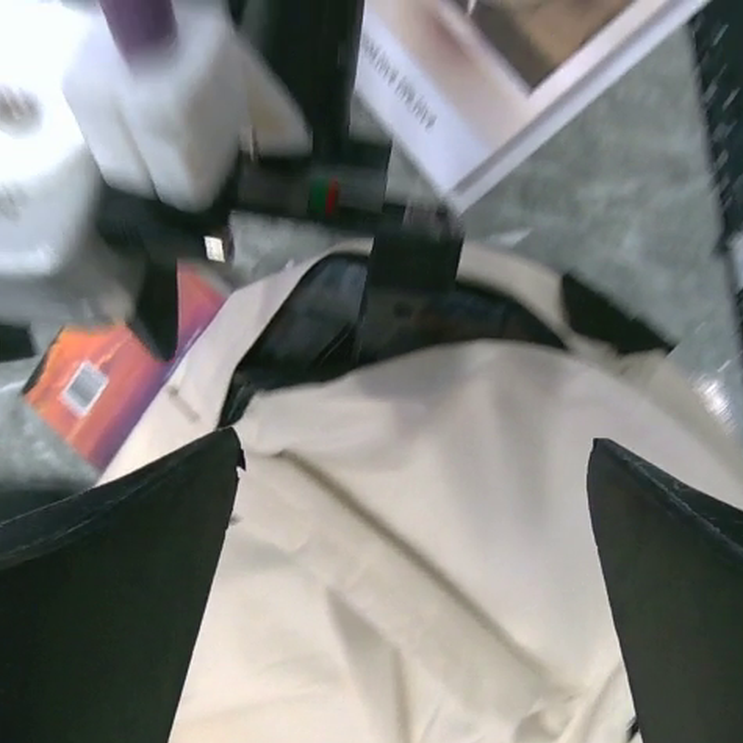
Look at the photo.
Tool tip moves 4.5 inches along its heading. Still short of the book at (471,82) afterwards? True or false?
true

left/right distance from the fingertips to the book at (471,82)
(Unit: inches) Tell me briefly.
For the book at (471,82): 0.8 inches right.

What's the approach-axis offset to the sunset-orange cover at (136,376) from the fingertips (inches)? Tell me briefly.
Approx. 6.3 inches.

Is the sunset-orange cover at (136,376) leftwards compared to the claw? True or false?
true

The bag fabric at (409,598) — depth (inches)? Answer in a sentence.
I'd estimate 12.7 inches.

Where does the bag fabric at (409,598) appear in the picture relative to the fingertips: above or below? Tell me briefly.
In the picture, the bag fabric at (409,598) is below the fingertips.

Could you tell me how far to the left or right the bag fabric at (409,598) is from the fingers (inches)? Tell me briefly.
Roughly 0.3 inches left for the bag fabric at (409,598).

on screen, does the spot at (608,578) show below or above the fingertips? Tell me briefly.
In the shot, the spot at (608,578) is below the fingertips.

